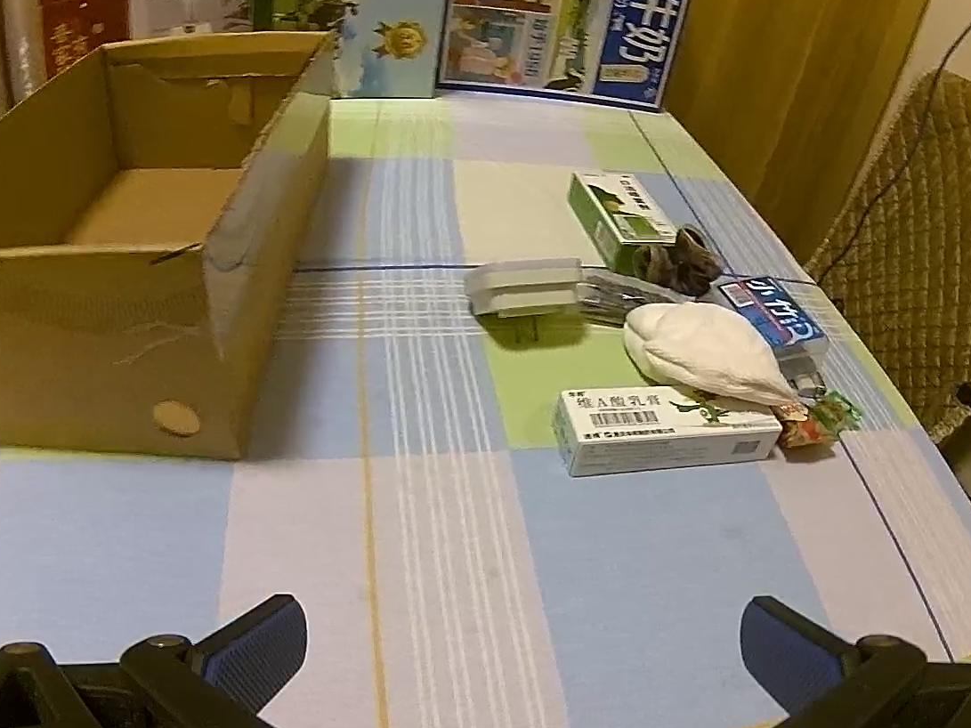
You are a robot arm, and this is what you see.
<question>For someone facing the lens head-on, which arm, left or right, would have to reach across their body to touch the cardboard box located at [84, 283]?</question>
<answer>Left</answer>
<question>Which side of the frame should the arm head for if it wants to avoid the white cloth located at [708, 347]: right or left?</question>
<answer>Left</answer>
